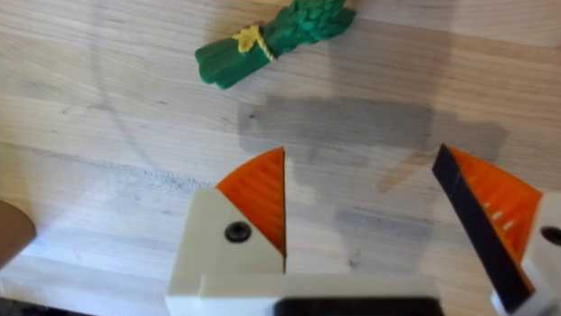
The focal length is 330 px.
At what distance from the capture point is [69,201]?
24.9 centimetres

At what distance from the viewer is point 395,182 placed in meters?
0.208

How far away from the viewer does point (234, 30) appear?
18.0 centimetres

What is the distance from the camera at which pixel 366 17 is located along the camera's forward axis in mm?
170

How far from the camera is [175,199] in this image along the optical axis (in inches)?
9.26

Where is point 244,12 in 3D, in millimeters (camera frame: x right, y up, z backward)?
(-19, 77, -176)

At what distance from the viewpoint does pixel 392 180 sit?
0.208 meters

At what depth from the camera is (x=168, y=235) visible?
251 mm

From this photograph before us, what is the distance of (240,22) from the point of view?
0.178 metres

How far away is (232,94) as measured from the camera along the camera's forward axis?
197 millimetres
